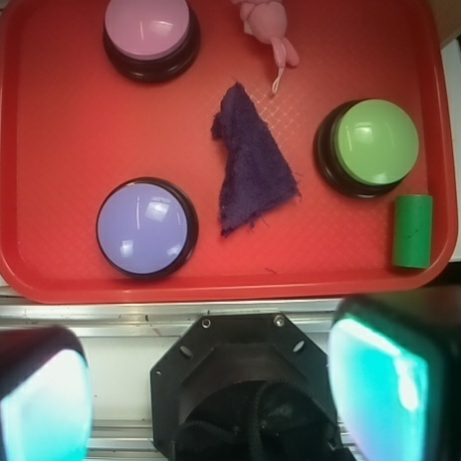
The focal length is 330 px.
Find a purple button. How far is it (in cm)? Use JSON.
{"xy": [146, 228], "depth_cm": 25.7}
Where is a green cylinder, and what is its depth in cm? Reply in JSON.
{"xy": [413, 232], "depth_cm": 27.4}
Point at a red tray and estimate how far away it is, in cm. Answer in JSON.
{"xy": [52, 134], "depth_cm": 29.0}
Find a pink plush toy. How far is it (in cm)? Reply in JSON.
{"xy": [264, 16], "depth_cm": 27.6}
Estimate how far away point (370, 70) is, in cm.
30.1
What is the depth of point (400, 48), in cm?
30.3
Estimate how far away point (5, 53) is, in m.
0.28
